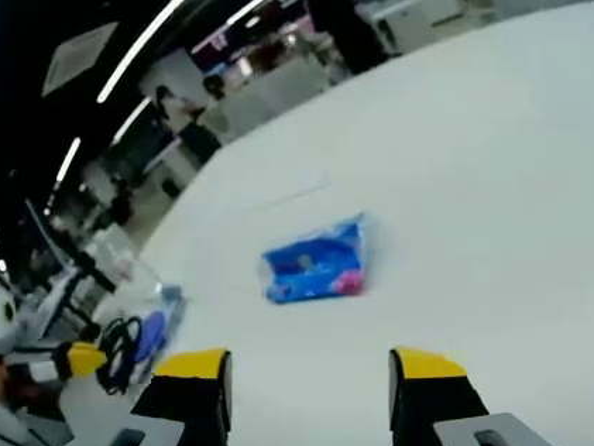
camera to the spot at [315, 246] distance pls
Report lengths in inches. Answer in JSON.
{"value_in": 13.6}
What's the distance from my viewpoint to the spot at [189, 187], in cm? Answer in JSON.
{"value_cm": 110.8}
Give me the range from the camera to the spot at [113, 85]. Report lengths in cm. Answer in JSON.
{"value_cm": 406.6}
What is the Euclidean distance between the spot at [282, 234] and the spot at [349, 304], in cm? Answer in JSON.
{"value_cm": 19.2}
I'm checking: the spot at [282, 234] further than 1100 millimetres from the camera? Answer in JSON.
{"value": false}
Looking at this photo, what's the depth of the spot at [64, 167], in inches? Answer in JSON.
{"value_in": 166.1}
